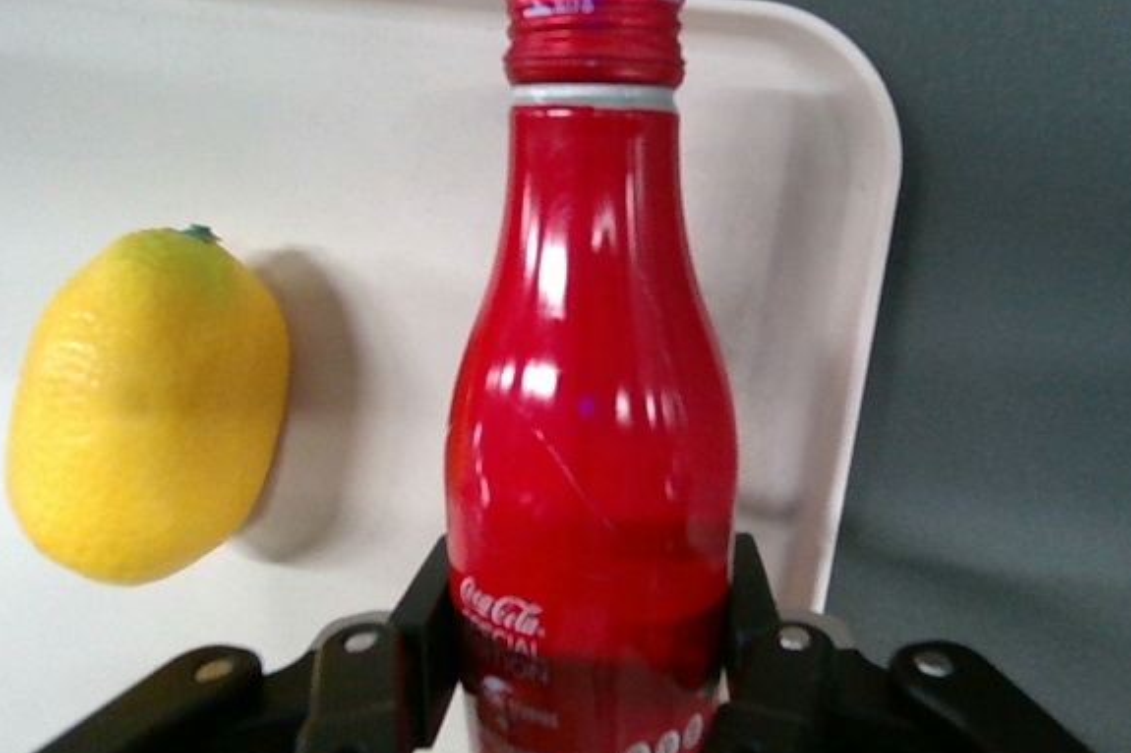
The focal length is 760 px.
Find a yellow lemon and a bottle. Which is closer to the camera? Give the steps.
Yellow lemon: at (144, 407), depth ≈ 15.2 cm
Bottle: at (593, 411), depth ≈ 10.4 cm
Depths: 10.4 < 15.2
Closer to the camera: bottle
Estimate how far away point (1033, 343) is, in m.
0.17
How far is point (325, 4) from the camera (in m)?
0.20
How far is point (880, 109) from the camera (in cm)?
17.4
